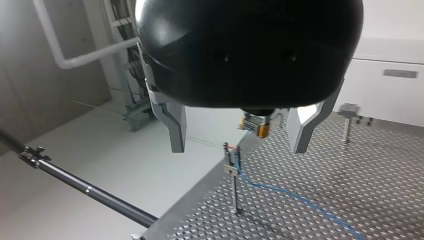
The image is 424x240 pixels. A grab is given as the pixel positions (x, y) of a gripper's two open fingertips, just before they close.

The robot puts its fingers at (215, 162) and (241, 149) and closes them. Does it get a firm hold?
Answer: Yes

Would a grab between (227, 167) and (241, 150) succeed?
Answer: Yes

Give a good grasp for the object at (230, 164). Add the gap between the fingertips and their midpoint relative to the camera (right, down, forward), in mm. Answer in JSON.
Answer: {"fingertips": [[215, 163], [250, 154]], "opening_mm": 69, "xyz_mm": [34, 60, 562]}

